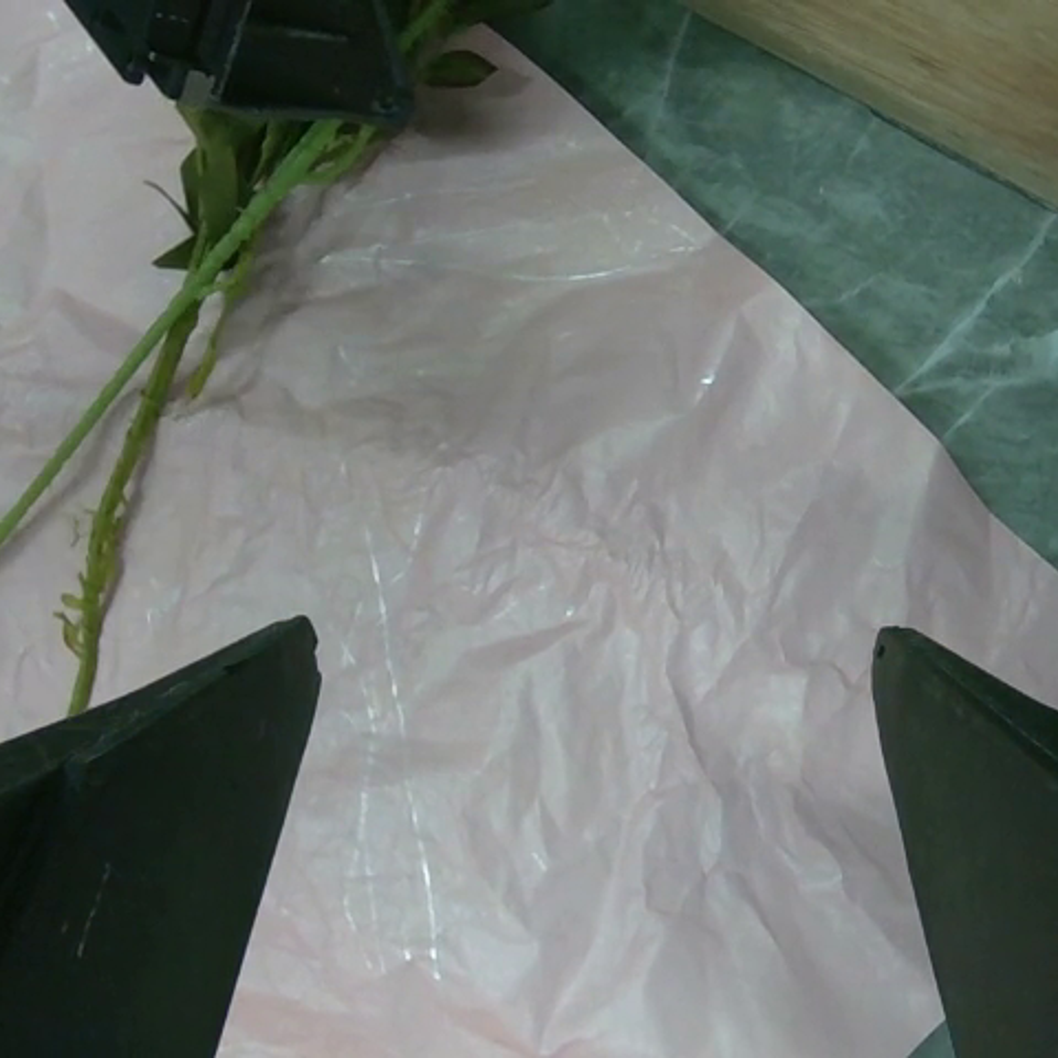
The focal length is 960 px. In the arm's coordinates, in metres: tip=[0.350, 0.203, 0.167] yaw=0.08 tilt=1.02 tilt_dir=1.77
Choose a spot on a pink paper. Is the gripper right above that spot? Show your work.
Pink paper: at (541, 457)
Spot straight below the gripper: (704, 649)
Offset right in the image ≈ -0.052 m
Offset up in the image ≈ 0.062 m
Image right, in the arm's axes = (cos(yaw), sin(yaw)) = (cos(0.08), sin(0.08)) = (0.997, 0.080)
Image up, in the arm's axes = (-sin(yaw), cos(yaw)) = (-0.080, 0.997)
Move = offset right · image right + offset up · image up = -0.052 · (0.997, 0.080) + 0.062 · (-0.080, 0.997) = (-0.057, 0.058) m
Target = tip + move = (0.350, 0.203) + (-0.057, 0.058) = (0.293, 0.261) m
Distance to move = √((-0.057)² + 0.058²) = 0.081 m
Lined up (within 0.02 m)? 0.081 ≥ 0.02, so no
